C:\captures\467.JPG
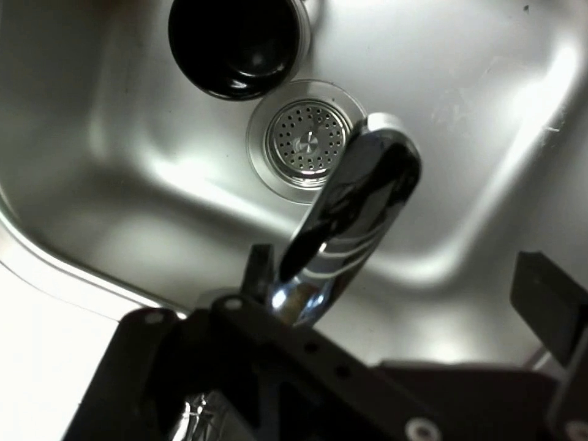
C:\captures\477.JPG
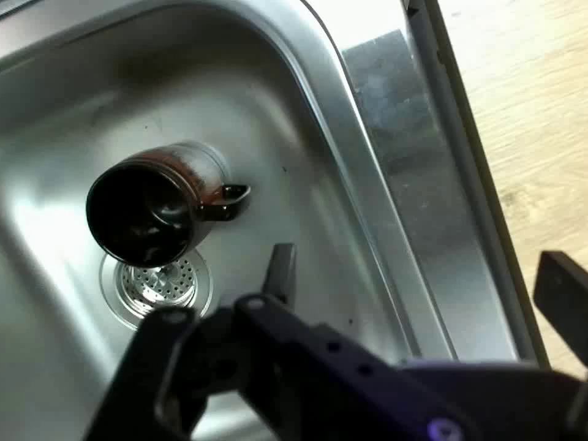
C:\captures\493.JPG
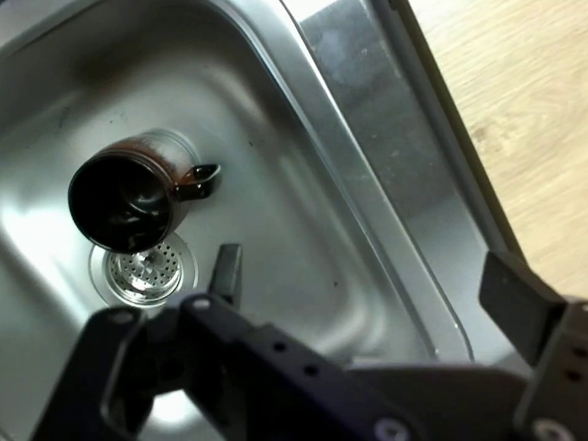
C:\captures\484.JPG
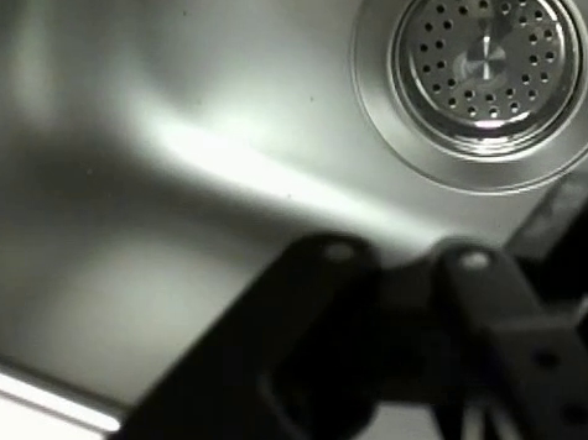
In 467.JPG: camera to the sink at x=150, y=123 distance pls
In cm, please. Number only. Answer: 43.1
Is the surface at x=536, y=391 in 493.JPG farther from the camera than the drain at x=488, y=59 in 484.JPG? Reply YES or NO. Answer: NO
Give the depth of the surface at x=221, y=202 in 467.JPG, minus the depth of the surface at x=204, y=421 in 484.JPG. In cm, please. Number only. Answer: 35.3
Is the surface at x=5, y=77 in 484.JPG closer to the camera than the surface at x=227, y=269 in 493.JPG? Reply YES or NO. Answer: NO
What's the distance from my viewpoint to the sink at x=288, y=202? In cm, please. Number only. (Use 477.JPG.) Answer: 46.4
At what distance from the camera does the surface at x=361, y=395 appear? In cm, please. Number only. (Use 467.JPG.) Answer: 7.6
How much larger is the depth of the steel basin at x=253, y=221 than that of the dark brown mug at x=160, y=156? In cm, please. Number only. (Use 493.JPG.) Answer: 9.7
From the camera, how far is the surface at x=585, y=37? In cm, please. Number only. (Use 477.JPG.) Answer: 36.1
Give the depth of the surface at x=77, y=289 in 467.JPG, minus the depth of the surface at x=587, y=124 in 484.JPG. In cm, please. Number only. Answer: -5.2
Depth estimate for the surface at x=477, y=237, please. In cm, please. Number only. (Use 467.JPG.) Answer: 44.0
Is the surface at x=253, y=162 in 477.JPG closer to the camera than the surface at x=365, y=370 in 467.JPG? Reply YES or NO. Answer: NO
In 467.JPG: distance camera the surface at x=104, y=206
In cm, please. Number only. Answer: 40.7
